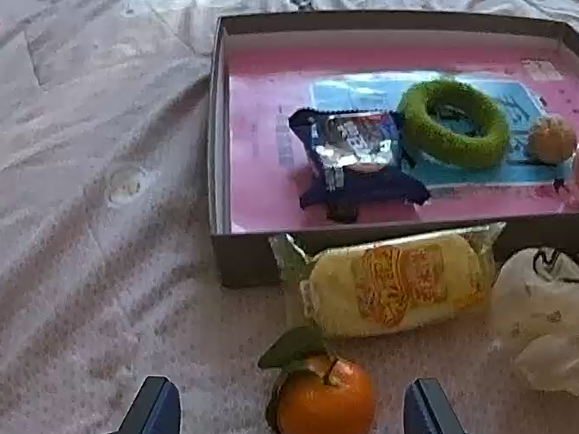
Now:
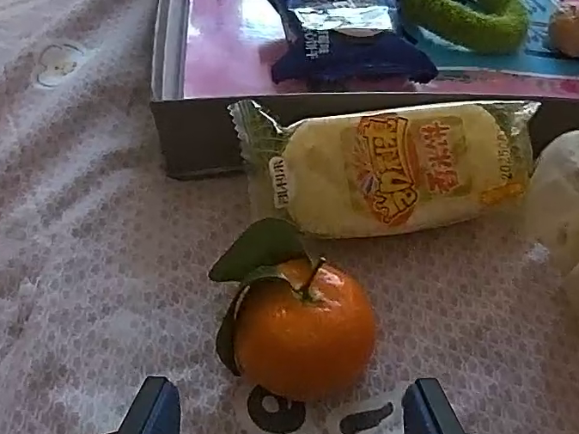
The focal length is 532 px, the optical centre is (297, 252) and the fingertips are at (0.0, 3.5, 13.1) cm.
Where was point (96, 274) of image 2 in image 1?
[173, 362]
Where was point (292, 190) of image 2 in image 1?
[317, 304]
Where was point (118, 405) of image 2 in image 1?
out of view
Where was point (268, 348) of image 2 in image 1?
[300, 415]
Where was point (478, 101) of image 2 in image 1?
[455, 230]
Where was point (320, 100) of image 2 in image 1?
[337, 232]
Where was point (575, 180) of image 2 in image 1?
[523, 290]
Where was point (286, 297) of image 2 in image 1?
[313, 382]
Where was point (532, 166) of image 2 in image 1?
[494, 278]
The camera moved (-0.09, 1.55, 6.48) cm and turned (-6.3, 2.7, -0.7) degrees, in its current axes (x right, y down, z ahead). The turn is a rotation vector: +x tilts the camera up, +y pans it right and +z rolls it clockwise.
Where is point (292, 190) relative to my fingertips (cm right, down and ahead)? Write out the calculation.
Match in image 1: (317, 304)
Lens distortion: small
Without the rotation = (317, 304) rotated by (6.3, -2.7, 0.7) degrees = (292, 245)
Parallax in y = 245 - 190 = 55 px
Pixels from centre = 245 - 252 = -7 px
Depth = (focal length * move down - pixels from centre * move ahead) / parallax = (532 * 1.55 - (-7) * 6.48) / 55 = (824.6 - (-45.36)) / 55 = 869.96 / 55 = 15.8 cm
Right of the camera = (x - centre x) * depth / focal length = (292 - 297) * 15.8 / 532 = -0.1 cm
Down from the camera = (y - centre y) * depth / focal length = (190 - 252) * 15.8 / 532 = -1.8 cm
From the fingertips = (right, down, depth) - fingertips = (-0.1, -1.8, 15.8) - (0.0, 3.5, 13.1) = (-0.1, -5.3, 2.7) cm
Between the fingers? no
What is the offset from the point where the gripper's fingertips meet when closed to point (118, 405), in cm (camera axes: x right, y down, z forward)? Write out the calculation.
Match in image 1: out of view, so can't triangulate
Depth ~ 13.8 cm
Right of the camera ~ -5.0 cm
Down from the camera ~ 4.2 cm
From the fingertips = (right, down, depth) - fingertips = (-5.0, 4.2, 13.8) - (0.0, 3.5, 13.1) = (-5.0, 0.7, 0.7) cm
Between the fingers? maybe
